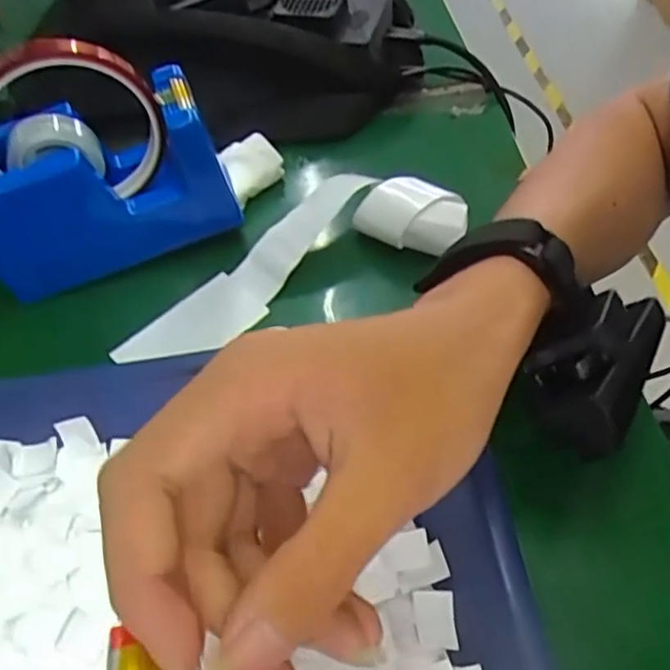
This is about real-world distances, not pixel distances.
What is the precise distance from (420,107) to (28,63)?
0.262 metres

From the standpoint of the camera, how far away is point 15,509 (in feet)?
0.912

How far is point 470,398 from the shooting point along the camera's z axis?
192 mm

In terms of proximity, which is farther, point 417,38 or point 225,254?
point 417,38

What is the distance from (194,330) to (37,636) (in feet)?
0.519

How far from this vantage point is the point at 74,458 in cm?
29.0

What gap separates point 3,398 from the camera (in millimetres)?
290

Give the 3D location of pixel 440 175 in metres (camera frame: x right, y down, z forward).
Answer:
(0.083, -0.126, 0.517)

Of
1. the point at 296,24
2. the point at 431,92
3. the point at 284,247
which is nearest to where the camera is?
the point at 284,247

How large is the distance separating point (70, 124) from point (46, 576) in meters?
0.209

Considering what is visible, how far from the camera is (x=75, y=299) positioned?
1.229 feet

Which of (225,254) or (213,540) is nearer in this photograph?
(213,540)

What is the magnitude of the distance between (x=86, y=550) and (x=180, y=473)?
0.142m

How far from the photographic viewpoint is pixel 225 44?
438mm

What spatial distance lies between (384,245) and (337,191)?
42 mm

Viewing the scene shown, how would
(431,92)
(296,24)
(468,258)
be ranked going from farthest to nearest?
(431,92)
(296,24)
(468,258)

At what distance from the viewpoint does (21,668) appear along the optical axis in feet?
0.762

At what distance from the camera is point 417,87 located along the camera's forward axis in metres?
0.457

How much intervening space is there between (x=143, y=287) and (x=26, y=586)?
0.590ft

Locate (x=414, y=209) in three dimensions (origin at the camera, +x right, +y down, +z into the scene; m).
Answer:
(0.041, -0.066, 0.344)

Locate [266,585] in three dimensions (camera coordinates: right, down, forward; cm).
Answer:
(-1.6, 5.9, 15.5)

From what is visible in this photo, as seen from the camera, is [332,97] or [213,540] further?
[332,97]

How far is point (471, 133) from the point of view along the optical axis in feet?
1.604
